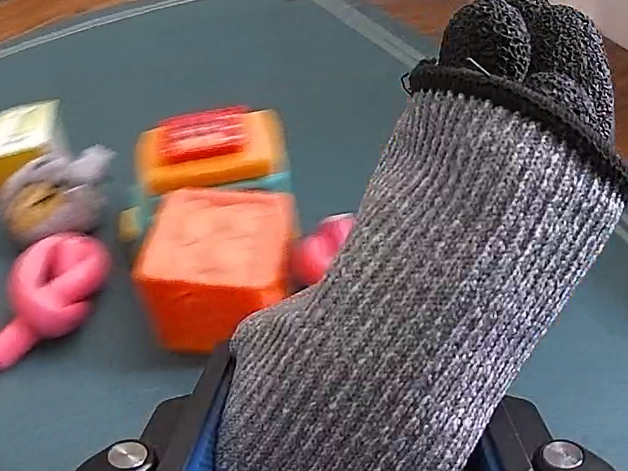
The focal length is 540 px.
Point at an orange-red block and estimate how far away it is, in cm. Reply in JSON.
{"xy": [209, 262], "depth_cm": 18.9}
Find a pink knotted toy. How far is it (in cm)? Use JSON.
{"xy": [56, 278], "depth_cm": 21.7}
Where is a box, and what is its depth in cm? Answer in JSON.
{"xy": [22, 133], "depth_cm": 25.8}
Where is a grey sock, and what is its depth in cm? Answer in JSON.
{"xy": [369, 384], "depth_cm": 7.7}
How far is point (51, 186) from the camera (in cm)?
24.6
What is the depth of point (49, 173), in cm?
24.7
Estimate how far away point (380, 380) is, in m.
0.076
